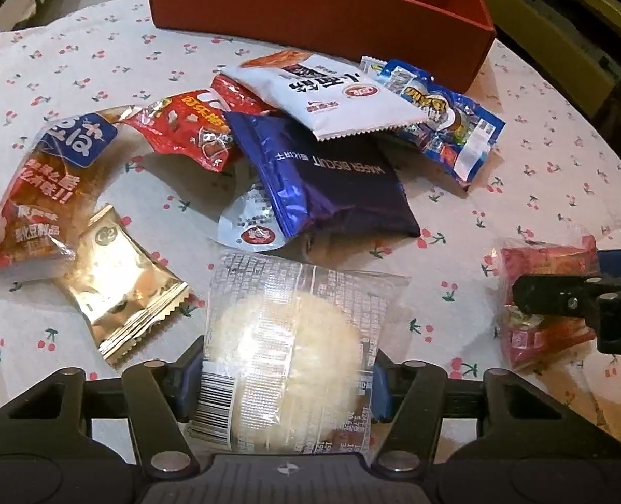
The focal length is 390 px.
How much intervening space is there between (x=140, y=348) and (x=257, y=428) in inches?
3.02

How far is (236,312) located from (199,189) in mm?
100

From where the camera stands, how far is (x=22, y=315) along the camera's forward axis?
155 mm

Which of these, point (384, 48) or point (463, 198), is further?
point (384, 48)

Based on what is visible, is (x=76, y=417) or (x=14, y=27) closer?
(x=76, y=417)

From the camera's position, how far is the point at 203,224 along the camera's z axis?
0.646ft

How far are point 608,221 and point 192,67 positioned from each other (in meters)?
0.360

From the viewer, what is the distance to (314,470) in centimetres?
5.9

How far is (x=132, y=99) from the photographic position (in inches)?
9.42

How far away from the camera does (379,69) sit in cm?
25.5

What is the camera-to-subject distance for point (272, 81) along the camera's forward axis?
0.683ft

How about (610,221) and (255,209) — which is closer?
(255,209)

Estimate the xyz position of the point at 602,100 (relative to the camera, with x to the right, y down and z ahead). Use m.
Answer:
(0.340, -0.174, 0.327)

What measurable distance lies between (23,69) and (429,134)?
340mm

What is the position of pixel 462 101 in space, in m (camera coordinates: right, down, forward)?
(0.106, -0.103, 0.239)

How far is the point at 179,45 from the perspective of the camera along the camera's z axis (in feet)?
0.916

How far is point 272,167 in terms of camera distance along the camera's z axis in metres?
0.166

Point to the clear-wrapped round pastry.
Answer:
[288, 354]
